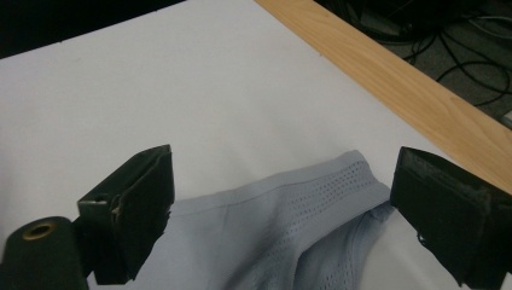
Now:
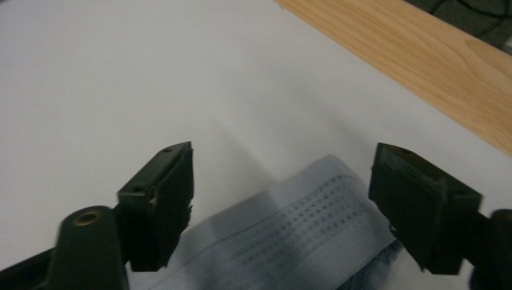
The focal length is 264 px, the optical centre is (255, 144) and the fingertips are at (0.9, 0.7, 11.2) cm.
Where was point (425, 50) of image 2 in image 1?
[421, 99]
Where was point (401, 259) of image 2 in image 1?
[392, 220]
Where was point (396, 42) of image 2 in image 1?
[400, 91]
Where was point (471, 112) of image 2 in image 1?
[449, 145]
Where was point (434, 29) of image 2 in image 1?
[428, 86]
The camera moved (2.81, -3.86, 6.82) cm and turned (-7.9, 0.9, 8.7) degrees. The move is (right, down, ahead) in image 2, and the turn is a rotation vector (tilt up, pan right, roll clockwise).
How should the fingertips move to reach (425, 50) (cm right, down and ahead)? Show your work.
Same point in image 1: (421, 99)
Lens distortion: small
Without the rotation = (421, 99) rotated by (7.9, -0.9, -8.7) degrees = (410, 36)
Shift in x = 410 - 425 = -15 px
Pixels from centre = 410 - 255 = 155 px
Depth = (focal length × move right - pixels from centre × move ahead) / shift = (264 × 2.81 - 155 × 6.82) / (-15) = (741.84 - 1057.1) / (-15) = -315.26 / (-15) = 21.0 cm
Right of the camera ≈ 13.7 cm
Down from the camera ≈ -7.6 cm
From the fingertips = (right, down, depth) - fingertips = (13.7, -7.6, 21.0) - (0.9, 0.7, 11.2) = (12.8, -8.3, 9.8) cm
Would closing now pinch that exact spot? no
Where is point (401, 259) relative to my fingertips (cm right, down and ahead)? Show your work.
Same point in image 1: (392, 220)
Lens distortion: small
Without the rotation = (392, 220) rotated by (7.9, -0.9, -8.7) degrees = (390, 161)
Shift in y = 161 - 259 = -98 px
Pixels from centre = 161 - 144 = 17 px
Depth = (focal length × move down - pixels from centre × move ahead) / shift = (264 × (-3.86) - 17 × 6.82) / (-98) = (-1019.04 - 115.94) / (-98) = -1134.98 / (-98) = 11.6 cm
Right of the camera = (x - centre x) × depth / focal length = (401 - 255) × 11.6 / 264 = 6.4 cm
Down from the camera = (y - centre y) × depth / focal length = (259 - 144) × 11.6 / 264 = 5.1 cm
From the fingertips = (right, down, depth) - fingertips = (6.4, 5.1, 11.6) - (0.9, 0.7, 11.2) = (5.5, 4.4, 0.4) cm
Would closing now pinch that exact spot? no
